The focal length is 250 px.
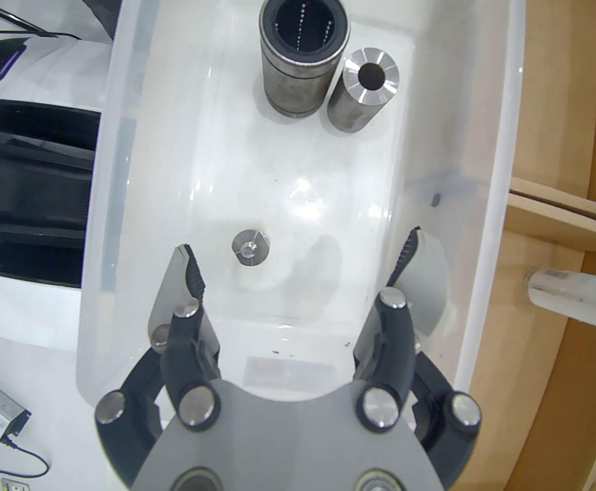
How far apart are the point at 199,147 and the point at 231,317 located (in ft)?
0.475

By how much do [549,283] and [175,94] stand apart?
362mm

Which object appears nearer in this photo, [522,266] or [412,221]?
[412,221]

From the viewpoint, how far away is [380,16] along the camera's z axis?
0.187m

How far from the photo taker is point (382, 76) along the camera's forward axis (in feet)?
0.501

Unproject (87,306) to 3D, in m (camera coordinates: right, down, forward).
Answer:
(-0.093, 0.027, 0.105)

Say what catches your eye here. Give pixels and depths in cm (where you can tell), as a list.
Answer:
- dark linear bearing [302,46]
- tray [493,208]: 12.0 cm
- white bottle [579,295]
- silver sleeve [363,88]: 15.2 cm

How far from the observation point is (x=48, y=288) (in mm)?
412

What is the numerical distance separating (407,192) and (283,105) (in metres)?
0.121

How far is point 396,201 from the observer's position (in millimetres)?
212

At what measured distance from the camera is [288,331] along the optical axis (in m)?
0.220

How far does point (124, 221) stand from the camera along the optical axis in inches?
4.68

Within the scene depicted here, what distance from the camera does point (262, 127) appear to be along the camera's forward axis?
19.9cm

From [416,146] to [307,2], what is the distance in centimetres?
12.6

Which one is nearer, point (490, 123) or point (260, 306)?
point (490, 123)

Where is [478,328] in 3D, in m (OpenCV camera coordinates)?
(0.096, 0.045, 0.126)

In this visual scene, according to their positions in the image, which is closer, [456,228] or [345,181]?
[456,228]

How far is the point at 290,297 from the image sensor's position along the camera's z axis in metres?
0.217
